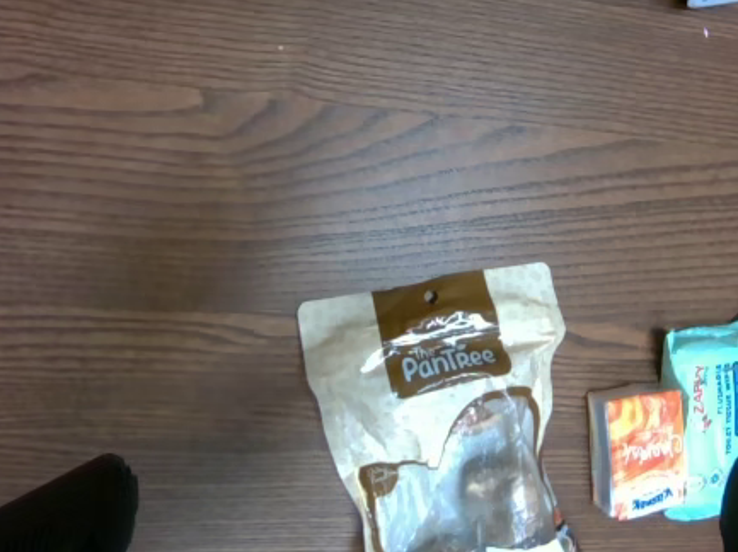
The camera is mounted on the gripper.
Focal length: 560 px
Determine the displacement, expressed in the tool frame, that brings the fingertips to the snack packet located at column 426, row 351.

0.005 meters right, 0.095 meters down and 0.192 meters forward

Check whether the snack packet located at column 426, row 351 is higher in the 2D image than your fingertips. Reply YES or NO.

YES

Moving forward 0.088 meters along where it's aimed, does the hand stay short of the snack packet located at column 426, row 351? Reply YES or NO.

YES

